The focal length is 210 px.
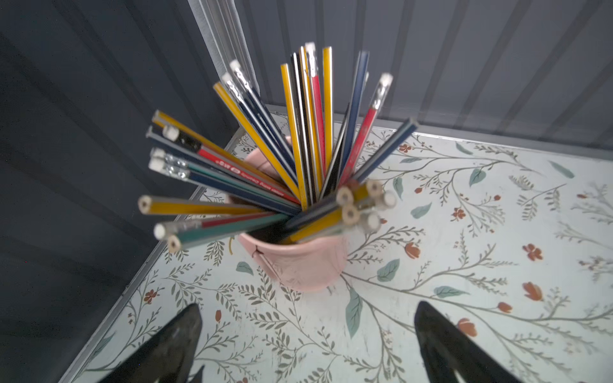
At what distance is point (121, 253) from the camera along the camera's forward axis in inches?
10.62

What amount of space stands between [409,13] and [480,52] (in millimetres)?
101

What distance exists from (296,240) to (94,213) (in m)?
0.256

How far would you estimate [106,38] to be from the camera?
0.220 m

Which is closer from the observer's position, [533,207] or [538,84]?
[533,207]

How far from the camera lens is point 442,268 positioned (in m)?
0.220

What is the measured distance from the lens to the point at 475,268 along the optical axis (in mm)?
217

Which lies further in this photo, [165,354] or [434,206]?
[434,206]

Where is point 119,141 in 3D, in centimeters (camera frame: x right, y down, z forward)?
(-21.7, -5.5, 25.0)

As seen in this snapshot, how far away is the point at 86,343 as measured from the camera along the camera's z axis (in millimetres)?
235

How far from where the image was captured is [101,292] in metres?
0.254

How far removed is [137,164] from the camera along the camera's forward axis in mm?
274

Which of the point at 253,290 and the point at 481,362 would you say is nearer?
the point at 481,362

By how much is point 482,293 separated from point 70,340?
423 millimetres

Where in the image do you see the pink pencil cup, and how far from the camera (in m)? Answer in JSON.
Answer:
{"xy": [298, 265], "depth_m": 0.155}

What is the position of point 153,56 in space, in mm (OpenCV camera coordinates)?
(-189, -156, 266)

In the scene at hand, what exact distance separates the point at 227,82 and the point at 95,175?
20.0cm

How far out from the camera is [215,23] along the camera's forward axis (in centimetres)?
32.2
